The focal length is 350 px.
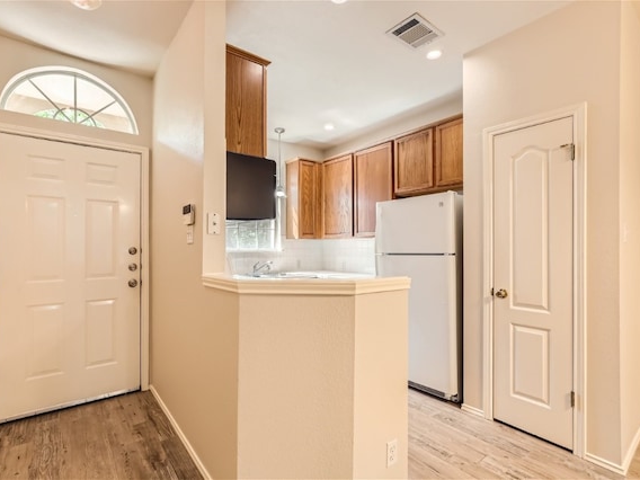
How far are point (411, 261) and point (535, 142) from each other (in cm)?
130

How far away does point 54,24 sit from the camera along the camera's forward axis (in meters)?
2.27

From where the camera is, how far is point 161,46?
2.57 meters

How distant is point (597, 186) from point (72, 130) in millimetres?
3637

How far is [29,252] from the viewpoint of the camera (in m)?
2.49

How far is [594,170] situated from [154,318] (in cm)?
329

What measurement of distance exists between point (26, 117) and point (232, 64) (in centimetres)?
158

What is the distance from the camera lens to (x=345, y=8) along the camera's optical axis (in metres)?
2.18

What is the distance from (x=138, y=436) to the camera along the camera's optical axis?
224cm

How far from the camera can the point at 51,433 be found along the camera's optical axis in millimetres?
2281

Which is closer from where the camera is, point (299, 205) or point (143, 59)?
point (143, 59)

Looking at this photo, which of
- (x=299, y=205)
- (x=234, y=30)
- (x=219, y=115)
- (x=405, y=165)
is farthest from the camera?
(x=299, y=205)

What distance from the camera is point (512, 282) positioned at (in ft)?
7.96

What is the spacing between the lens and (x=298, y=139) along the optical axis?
15.4 feet

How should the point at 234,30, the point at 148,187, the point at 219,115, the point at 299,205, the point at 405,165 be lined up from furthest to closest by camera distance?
1. the point at 299,205
2. the point at 405,165
3. the point at 148,187
4. the point at 234,30
5. the point at 219,115

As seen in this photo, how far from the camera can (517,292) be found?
2.40 meters

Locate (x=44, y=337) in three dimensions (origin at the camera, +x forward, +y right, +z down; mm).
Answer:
(2541, -2039, 721)

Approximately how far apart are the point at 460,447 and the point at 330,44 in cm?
286

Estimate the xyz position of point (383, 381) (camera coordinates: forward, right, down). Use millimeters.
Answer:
(1655, 299, 668)

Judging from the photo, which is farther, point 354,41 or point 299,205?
point 299,205

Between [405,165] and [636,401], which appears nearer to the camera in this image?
[636,401]

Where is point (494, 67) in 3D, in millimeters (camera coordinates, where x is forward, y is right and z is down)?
(2549, 1256, -1249)

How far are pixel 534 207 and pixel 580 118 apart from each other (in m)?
0.57
